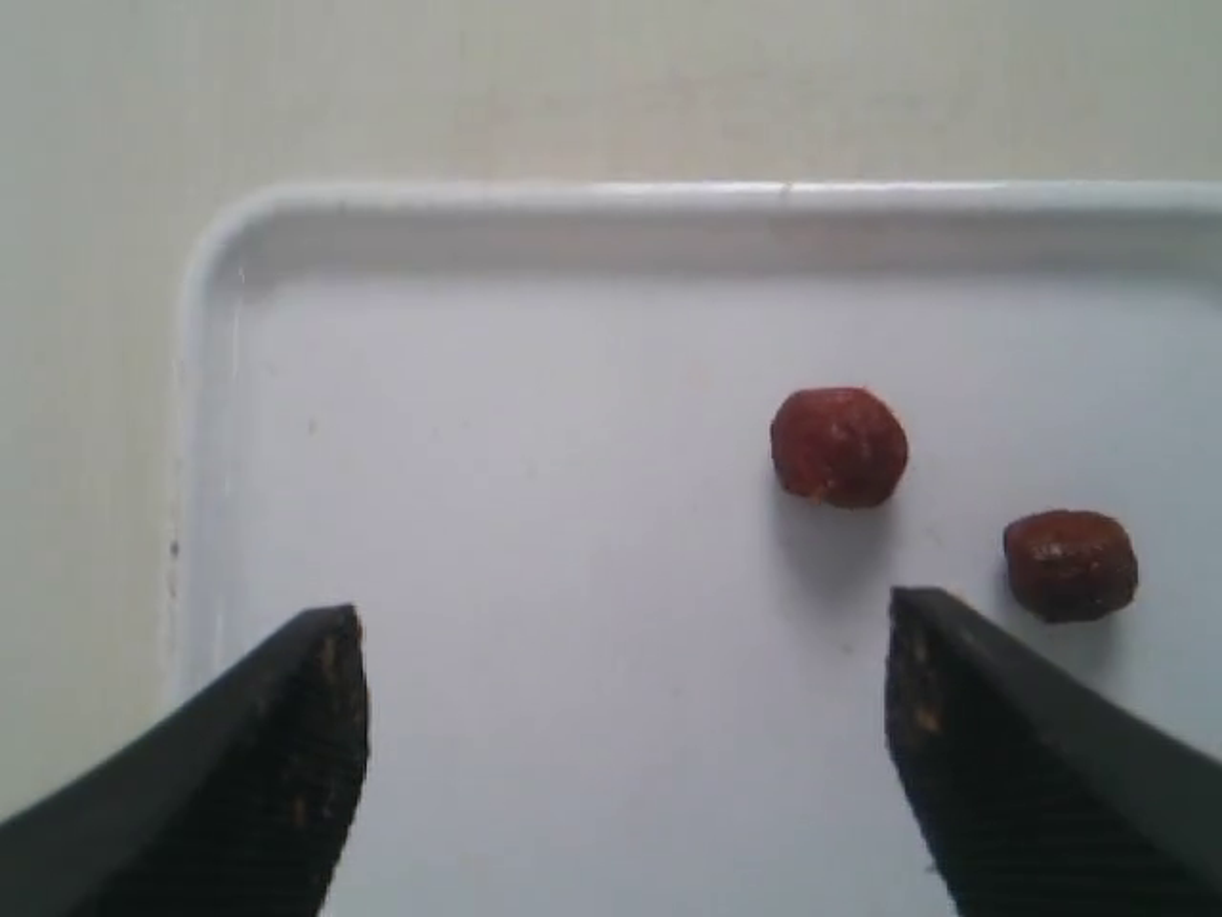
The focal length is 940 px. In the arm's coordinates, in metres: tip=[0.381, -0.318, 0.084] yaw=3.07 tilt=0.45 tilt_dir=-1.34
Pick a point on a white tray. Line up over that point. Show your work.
White tray: pixel (478, 409)
Spot straight below the gripper: (674, 581)
Offset right in the image ≈ -0.047 m
Offset up in the image ≈ 0.041 m
Image right, in the arm's axes = (cos(yaw), sin(yaw)) = (cos(3.07), sin(3.07)) = (-0.997, 0.072)
Image up, in the arm's axes = (-sin(yaw), cos(yaw)) = (-0.072, -0.997)
Move = offset right × image right + offset up × image up = -0.047 × (-0.997, 0.072) + 0.041 × (-0.072, -0.997) = (0.044, -0.044) m
Goal = tip + move = (0.381, -0.318) + (0.044, -0.044) = (0.425, -0.362) m
Length of the move = √(0.044² + (-0.044)²) = 0.062 m
Lined up before moving (within 0.02 m)? 0.062 ≥ 0.02, so no
